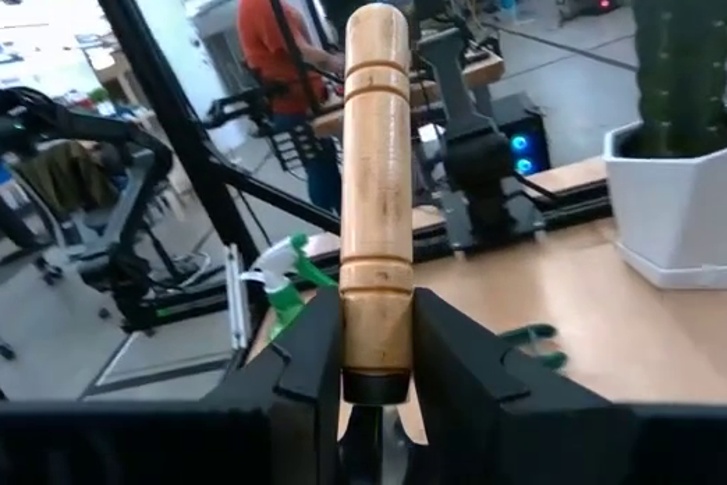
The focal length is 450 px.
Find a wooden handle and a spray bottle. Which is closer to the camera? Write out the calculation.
Wooden handle: at (376, 191), depth ≈ 10.5 cm
Spray bottle: at (284, 259), depth ≈ 47.3 cm
Depths: 10.5 < 47.3
Closer: wooden handle
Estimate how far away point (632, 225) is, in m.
0.448
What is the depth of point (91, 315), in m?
3.200
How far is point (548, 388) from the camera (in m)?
0.061
